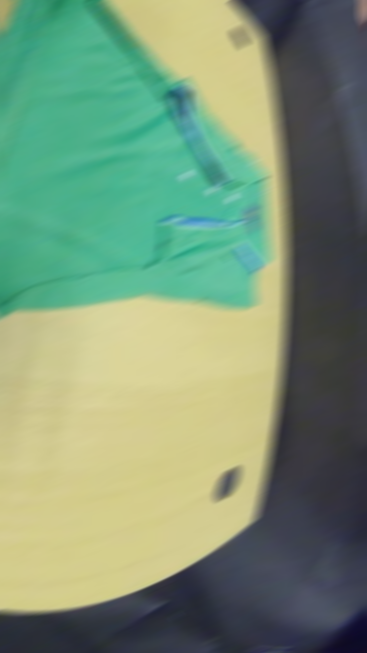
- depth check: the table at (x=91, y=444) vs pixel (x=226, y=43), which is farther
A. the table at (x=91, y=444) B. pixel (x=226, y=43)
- B. pixel (x=226, y=43)
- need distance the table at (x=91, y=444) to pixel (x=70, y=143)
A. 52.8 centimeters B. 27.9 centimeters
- B. 27.9 centimeters
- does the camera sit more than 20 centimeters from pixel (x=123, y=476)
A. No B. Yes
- B. Yes
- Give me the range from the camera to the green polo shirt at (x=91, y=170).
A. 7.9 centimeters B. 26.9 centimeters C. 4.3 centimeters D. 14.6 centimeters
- B. 26.9 centimeters
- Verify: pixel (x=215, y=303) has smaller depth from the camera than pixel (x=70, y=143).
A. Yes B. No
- B. No
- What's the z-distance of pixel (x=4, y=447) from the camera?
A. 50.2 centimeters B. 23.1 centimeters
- B. 23.1 centimeters
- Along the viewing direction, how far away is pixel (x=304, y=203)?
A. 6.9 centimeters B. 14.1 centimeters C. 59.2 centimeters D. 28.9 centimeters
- C. 59.2 centimeters
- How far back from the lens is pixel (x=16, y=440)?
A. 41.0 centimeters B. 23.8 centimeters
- B. 23.8 centimeters
